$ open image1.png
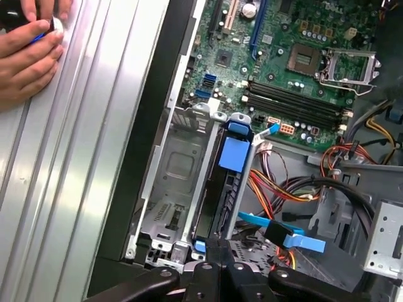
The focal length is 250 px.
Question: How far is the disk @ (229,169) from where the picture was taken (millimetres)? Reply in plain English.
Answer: 216 millimeters.

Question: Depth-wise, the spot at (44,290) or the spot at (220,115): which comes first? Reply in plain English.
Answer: The spot at (220,115), it seems.

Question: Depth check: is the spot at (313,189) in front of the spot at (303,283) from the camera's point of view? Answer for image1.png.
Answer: No.

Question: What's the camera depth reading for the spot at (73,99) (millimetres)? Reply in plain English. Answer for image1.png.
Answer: It's 371 millimeters away.

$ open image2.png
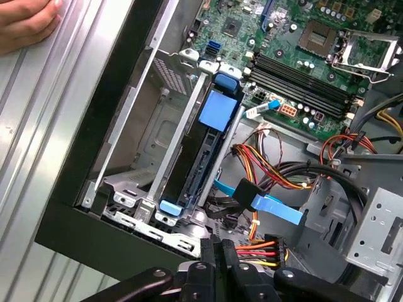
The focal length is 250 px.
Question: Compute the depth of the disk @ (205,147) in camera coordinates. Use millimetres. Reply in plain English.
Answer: It's about 196 millimeters away.

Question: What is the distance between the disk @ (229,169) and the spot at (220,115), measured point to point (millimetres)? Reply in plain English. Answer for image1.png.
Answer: Just about 47 millimeters.

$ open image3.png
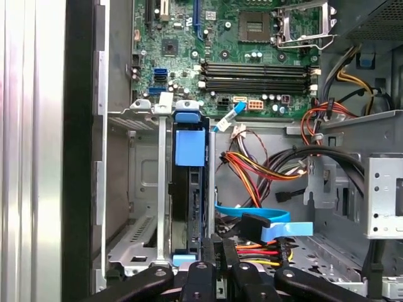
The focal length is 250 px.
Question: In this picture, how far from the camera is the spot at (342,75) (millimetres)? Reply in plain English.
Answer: Looks like 298 millimeters.

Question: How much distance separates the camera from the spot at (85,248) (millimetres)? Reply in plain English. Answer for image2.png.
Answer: Roughly 180 millimeters from the viewpoint.

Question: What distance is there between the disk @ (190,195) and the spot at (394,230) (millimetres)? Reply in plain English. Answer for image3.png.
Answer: Estimated: 155 millimeters.

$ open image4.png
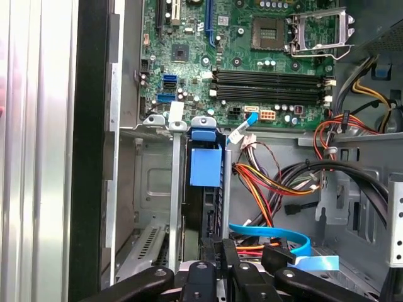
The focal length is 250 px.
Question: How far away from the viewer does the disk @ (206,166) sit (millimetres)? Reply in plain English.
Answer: It's roughly 175 millimeters from the lens.

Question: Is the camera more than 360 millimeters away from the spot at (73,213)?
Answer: No.

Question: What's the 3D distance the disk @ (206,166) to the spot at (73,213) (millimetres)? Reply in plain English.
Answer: Approximately 91 millimeters.

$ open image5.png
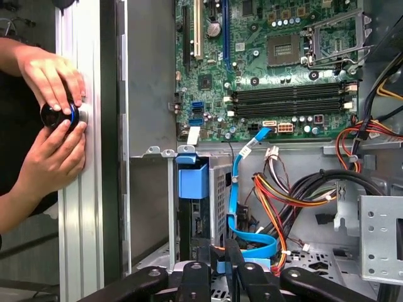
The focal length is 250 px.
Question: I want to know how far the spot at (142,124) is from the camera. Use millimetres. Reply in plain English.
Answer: About 310 millimeters from the camera.

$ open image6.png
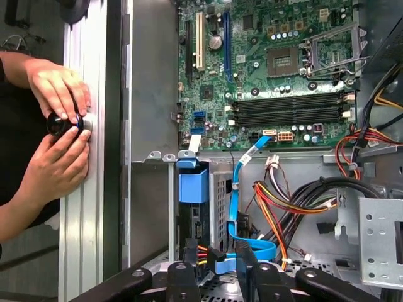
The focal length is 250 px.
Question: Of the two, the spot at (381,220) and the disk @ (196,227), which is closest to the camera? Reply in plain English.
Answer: The spot at (381,220), I think.

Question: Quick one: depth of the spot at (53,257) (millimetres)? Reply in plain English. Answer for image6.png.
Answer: Depth: 1498 millimeters.

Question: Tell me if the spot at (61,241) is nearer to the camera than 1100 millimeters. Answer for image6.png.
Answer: Yes.

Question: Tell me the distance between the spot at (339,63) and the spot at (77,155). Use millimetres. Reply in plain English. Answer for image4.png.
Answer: Straight line: 338 millimeters.

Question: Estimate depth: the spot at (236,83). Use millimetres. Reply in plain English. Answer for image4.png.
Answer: I'd say 312 millimeters.

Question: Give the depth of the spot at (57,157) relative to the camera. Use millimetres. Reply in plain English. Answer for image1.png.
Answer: 371 millimeters from the camera.

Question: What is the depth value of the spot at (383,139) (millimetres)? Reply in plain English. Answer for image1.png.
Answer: The camera is 366 millimeters from the spot at (383,139).

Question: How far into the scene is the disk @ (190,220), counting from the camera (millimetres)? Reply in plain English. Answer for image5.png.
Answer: The disk @ (190,220) sits about 231 millimeters away.

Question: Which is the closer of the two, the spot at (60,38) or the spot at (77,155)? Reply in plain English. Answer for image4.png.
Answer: The spot at (77,155) is closest.

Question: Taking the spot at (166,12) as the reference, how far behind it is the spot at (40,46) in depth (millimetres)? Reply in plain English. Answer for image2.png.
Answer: The spot at (40,46) is farther by 175 millimeters.

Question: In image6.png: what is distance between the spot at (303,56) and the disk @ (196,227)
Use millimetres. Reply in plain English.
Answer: Roughly 265 millimeters in a straight line.

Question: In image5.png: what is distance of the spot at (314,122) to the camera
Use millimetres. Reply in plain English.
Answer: Roughly 312 millimeters.

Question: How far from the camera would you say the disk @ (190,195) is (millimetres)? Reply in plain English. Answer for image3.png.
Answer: About 190 millimeters.

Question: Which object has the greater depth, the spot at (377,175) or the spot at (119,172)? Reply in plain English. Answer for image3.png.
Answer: The spot at (119,172) is deeper.

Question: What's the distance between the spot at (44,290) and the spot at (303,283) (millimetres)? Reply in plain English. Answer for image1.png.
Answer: approx 422 millimeters

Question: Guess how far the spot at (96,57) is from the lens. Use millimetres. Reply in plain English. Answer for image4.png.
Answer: Depth: 156 millimeters.

